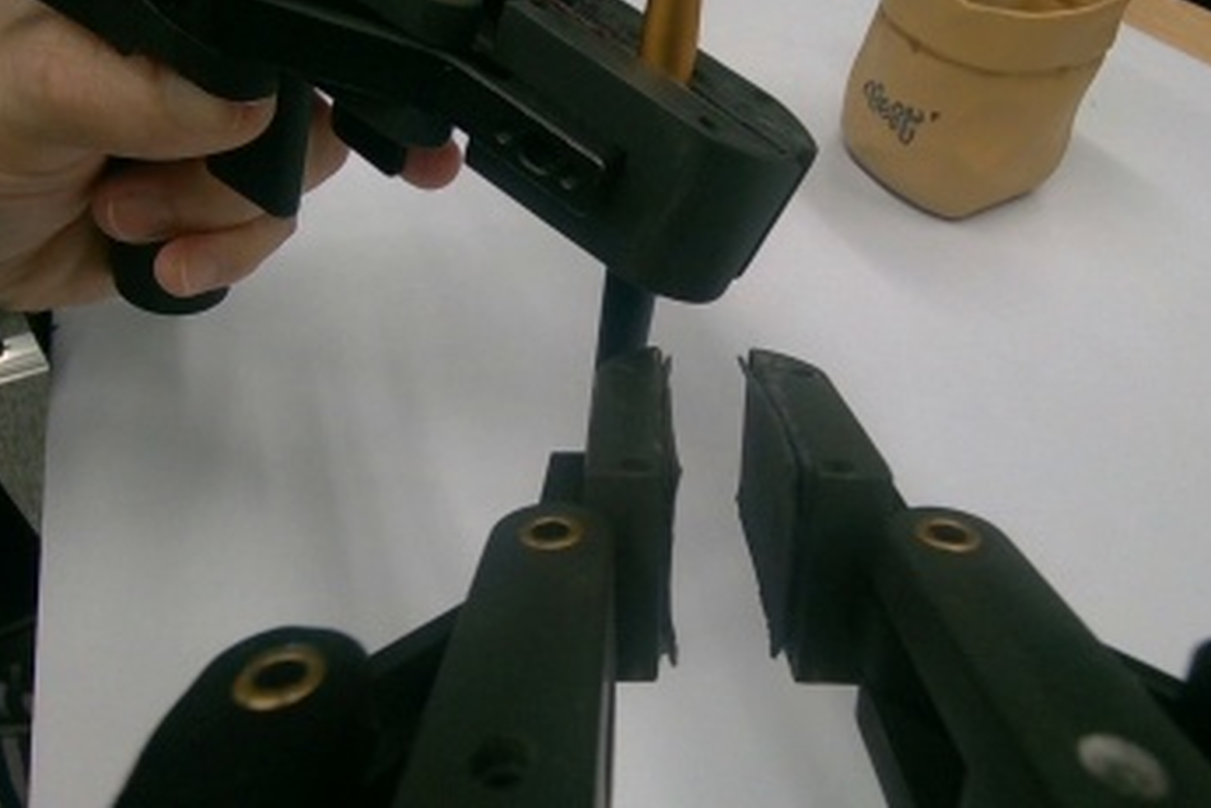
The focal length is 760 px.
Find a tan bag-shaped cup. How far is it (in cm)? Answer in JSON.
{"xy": [988, 43], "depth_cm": 23.2}
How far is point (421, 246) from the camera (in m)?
0.28
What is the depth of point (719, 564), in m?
0.19
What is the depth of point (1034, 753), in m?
0.05
